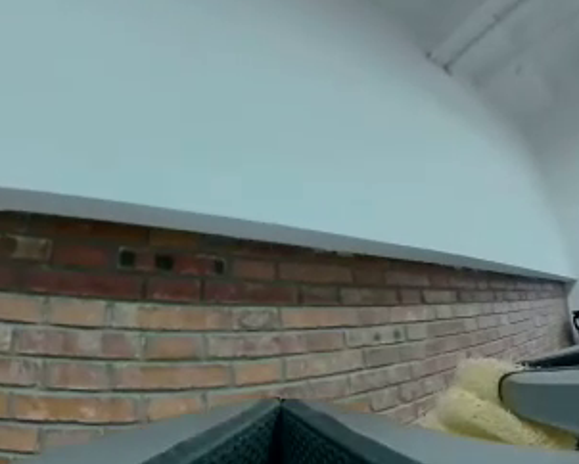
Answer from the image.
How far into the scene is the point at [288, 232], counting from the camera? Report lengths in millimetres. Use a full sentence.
The z-distance from the camera to the point at [288, 232] is 611 mm.
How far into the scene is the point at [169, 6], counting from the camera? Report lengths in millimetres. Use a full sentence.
The z-distance from the camera to the point at [169, 6] is 673 mm.
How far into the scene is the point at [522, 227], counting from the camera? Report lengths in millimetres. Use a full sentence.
The z-distance from the camera to the point at [522, 227] is 1396 mm.
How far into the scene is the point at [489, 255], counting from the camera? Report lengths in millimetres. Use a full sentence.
The z-distance from the camera to the point at [489, 255] is 1023 mm.
